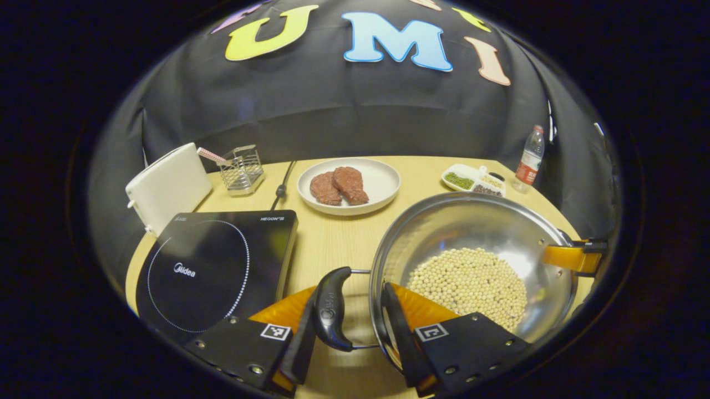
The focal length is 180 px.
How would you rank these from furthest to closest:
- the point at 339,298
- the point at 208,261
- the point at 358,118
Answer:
the point at 358,118, the point at 208,261, the point at 339,298

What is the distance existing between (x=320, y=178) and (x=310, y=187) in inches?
1.48

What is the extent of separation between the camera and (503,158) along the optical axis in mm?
561

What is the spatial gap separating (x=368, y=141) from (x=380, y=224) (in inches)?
14.68

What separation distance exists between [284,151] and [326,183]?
27.7 cm

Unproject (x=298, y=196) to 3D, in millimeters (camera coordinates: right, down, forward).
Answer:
(-120, -17, 364)

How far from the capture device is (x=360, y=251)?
0.797 ft

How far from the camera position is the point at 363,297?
18.7cm

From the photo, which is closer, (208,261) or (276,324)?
(276,324)

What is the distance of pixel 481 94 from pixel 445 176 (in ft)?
1.590

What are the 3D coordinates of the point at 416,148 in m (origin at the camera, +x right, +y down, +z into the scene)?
(0.214, -0.216, 0.566)

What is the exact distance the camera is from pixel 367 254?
9.39 inches

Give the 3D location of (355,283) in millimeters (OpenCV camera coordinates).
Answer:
(0, 115, 204)

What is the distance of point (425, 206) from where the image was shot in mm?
198

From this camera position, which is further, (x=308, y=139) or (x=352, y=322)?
(x=308, y=139)

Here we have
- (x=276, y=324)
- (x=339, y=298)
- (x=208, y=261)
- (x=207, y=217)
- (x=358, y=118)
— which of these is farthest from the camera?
(x=358, y=118)

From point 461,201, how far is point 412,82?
1.585 feet

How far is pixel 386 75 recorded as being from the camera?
0.402 metres

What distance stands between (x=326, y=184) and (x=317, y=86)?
35.2cm

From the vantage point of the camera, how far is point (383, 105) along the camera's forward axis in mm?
469

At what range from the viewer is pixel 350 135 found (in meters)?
0.527

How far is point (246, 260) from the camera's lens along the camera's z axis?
6.38 inches
